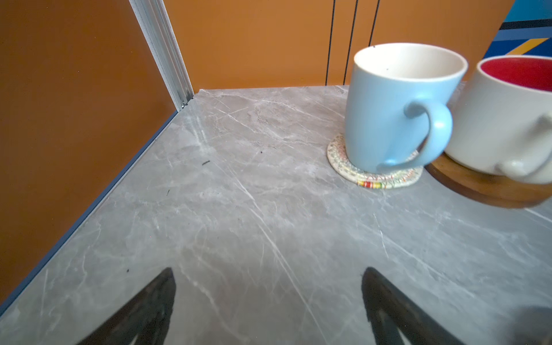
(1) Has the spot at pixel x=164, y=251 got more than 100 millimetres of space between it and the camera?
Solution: yep
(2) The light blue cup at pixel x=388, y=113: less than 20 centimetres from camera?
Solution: yep
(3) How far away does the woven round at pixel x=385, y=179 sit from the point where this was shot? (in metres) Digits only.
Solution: 0.212
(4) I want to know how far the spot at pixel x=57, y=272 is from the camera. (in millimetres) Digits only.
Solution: 184
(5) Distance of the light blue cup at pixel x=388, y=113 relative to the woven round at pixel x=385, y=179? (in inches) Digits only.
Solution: 3.2
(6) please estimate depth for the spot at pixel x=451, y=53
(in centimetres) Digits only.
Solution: 16.2
